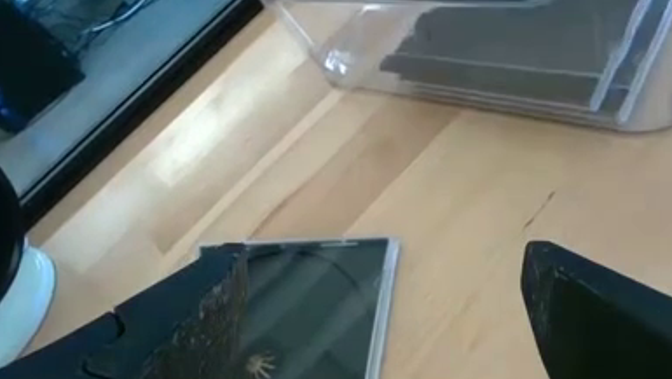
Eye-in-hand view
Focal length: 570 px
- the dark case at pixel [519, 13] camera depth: 31 cm
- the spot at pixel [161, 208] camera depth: 39 cm
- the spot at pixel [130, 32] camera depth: 288 cm
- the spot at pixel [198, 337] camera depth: 8 cm
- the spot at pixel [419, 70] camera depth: 33 cm
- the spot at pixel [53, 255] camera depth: 41 cm
